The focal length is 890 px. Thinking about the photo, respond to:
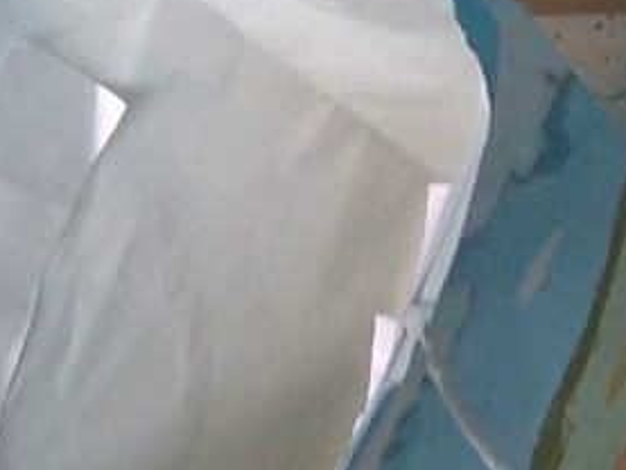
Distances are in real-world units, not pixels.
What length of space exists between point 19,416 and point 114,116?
9.3 centimetres

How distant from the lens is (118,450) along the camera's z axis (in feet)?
0.952

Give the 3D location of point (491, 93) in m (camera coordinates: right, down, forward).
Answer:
(0.029, -0.022, 0.145)

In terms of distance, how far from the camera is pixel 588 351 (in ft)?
0.811

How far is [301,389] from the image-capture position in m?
0.353

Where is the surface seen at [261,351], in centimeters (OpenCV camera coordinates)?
(-2.0, 4.4, 33.3)

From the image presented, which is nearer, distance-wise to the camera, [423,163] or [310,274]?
[310,274]

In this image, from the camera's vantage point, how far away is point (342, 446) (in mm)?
370

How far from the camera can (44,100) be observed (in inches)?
9.65

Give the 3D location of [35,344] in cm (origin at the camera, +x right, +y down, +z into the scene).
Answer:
(-8.3, 3.3, 26.2)

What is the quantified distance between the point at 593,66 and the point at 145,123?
24.1 centimetres

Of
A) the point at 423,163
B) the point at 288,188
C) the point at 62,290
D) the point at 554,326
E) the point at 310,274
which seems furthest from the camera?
the point at 423,163

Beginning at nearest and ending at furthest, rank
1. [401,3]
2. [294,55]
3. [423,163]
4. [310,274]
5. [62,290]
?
1. [401,3]
2. [62,290]
3. [294,55]
4. [310,274]
5. [423,163]

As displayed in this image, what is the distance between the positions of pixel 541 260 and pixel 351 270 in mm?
149

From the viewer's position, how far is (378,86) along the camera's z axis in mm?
292

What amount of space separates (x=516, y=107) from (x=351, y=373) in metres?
0.205

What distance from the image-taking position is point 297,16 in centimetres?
25.6

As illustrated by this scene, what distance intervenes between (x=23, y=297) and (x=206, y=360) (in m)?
0.079

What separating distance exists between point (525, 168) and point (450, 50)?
55 millimetres

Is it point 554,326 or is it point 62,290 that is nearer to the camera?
point 554,326

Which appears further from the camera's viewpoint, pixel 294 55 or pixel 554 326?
pixel 294 55

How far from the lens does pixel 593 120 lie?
221mm

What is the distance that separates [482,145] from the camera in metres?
0.145
